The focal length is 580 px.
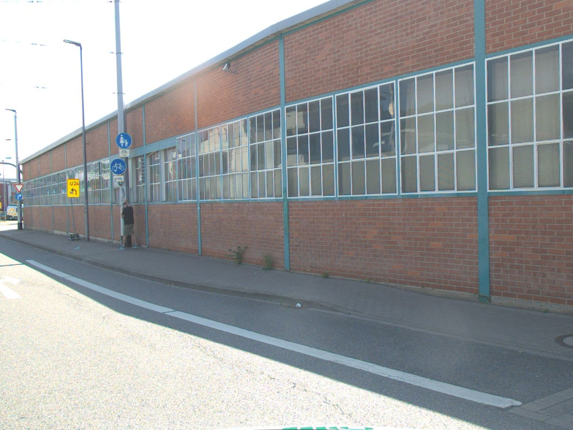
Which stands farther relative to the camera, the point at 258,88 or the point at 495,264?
the point at 258,88

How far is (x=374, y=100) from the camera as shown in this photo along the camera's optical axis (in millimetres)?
11178

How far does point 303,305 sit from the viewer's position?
32.1 feet

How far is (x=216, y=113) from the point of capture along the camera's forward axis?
52.2ft

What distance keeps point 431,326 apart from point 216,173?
960 cm

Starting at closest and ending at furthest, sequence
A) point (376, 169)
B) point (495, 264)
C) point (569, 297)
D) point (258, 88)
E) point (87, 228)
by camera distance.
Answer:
point (569, 297)
point (495, 264)
point (376, 169)
point (258, 88)
point (87, 228)

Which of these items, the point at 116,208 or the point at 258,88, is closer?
the point at 258,88

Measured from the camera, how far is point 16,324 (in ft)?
28.5

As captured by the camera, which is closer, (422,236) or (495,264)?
(495,264)

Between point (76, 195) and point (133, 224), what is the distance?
31.2ft

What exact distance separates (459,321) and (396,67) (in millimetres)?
4531

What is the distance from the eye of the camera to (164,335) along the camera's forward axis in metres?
7.58

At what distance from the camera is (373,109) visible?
11.4 metres

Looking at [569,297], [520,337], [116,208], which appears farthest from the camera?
[116,208]

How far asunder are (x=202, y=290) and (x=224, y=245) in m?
4.03

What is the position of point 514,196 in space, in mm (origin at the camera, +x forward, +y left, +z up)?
(8572, -3401, 265)

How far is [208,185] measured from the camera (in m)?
16.7

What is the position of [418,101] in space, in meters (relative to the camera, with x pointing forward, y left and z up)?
(9.92, -2.28, 1.86)

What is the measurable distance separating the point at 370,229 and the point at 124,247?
43.4ft

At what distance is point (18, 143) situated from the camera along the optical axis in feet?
164

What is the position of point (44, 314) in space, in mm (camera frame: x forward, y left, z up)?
(9557, 3967, -1556)

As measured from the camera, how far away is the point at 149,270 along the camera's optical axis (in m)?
15.0

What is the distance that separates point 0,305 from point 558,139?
31.6 feet
